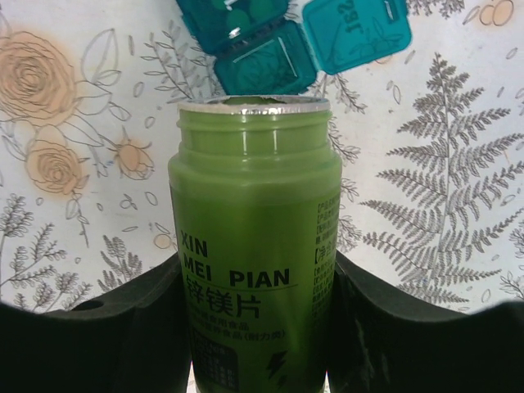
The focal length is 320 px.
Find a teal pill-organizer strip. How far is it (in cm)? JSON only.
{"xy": [268, 53], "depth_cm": 14.8}
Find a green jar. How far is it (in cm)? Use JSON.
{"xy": [255, 169], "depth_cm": 7.2}
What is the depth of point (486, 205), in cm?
18.9
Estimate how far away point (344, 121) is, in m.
0.16
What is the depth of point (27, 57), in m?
0.14
